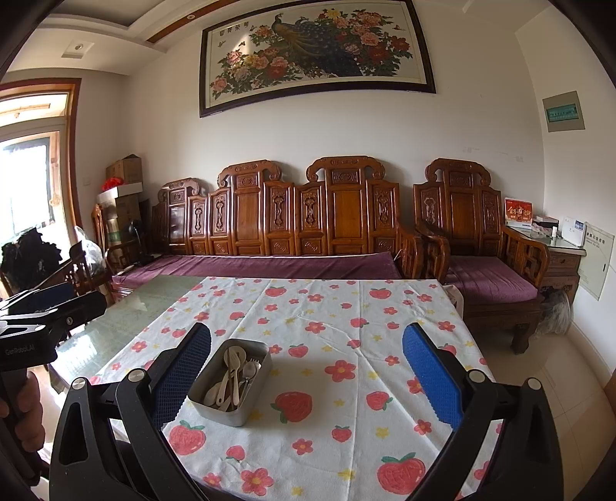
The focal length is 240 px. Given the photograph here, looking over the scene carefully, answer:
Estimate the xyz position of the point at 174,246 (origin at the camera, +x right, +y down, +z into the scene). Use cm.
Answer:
(-114.6, -12.3, 183.9)

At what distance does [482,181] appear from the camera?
124.1 centimetres

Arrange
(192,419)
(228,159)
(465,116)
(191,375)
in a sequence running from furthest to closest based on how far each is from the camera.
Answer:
(228,159) > (465,116) > (192,419) > (191,375)

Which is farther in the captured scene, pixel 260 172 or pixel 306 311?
pixel 260 172

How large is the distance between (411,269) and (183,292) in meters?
1.031

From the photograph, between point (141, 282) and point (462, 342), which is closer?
point (462, 342)

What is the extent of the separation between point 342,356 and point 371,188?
1.194 m

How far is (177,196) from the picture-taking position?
70.26 inches

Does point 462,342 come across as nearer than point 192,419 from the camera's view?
No

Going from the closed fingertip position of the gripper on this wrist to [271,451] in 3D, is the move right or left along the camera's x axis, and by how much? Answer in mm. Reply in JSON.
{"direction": "left", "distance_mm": 61}

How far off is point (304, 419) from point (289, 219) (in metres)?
1.357

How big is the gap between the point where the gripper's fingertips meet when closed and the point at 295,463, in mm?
332

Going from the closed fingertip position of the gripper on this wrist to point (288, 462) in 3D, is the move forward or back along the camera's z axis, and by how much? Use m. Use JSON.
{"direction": "forward", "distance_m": 0.154}

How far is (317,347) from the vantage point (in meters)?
0.572

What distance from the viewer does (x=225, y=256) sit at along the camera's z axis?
5.685 ft

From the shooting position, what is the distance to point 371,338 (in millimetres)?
584

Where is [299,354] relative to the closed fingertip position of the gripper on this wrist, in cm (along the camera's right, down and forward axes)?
(-1.9, 19.6, 42.2)

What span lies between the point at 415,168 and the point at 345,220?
61.0 cm

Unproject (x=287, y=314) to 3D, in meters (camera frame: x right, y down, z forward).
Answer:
(-0.062, 0.170, 0.728)

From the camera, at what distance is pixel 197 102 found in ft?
4.978

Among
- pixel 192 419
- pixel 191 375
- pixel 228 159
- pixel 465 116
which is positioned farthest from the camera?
pixel 228 159

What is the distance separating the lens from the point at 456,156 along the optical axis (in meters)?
1.283

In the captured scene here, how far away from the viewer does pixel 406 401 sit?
0.378 metres

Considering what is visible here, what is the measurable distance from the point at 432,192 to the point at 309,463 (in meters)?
1.568

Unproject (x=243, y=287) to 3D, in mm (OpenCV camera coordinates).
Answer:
(-255, 111, 931)

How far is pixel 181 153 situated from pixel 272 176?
91.8 centimetres

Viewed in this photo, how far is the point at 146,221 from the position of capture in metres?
1.892
